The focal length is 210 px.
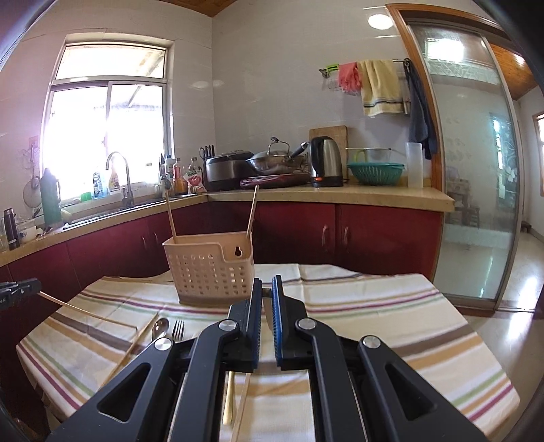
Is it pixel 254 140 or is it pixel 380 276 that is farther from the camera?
pixel 254 140

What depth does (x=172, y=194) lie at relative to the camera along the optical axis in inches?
53.70

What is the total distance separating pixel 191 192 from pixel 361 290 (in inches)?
46.10

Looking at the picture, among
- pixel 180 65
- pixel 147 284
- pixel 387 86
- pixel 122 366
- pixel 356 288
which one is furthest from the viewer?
pixel 180 65

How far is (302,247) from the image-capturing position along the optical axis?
0.815m

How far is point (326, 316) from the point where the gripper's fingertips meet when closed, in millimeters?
280

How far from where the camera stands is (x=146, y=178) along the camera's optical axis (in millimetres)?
1394

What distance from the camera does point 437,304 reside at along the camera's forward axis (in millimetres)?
305

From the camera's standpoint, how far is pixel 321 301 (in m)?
0.406

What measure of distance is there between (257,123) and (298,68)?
54.4 cm

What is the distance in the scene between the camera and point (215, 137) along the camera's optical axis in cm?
177.0

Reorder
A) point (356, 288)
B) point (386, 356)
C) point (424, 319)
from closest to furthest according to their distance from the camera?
point (386, 356)
point (424, 319)
point (356, 288)

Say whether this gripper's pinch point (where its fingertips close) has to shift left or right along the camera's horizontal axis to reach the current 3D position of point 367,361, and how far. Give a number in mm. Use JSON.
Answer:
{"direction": "right", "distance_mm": 34}

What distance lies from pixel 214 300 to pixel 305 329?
37.7cm

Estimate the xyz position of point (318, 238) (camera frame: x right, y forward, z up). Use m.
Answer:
(0.198, 0.757, -0.020)

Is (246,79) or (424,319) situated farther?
(246,79)

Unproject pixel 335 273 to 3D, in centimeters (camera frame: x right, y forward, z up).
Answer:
(19.2, 54.1, -11.0)

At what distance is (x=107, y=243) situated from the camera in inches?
27.18

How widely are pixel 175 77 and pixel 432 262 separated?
2133 millimetres

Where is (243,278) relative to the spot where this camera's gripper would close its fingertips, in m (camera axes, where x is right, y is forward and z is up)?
(-0.045, 0.271, -0.052)

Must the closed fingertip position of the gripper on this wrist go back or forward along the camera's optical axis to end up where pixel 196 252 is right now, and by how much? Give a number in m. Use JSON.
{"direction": "forward", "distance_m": 0.256}

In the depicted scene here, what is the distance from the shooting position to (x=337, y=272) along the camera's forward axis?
54.5cm

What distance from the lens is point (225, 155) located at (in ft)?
3.794

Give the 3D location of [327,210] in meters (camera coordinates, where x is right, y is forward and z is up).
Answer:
(0.218, 0.706, 0.077)

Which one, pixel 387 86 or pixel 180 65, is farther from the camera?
pixel 180 65

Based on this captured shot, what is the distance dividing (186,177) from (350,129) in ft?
3.612

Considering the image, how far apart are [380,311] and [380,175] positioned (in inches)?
26.91
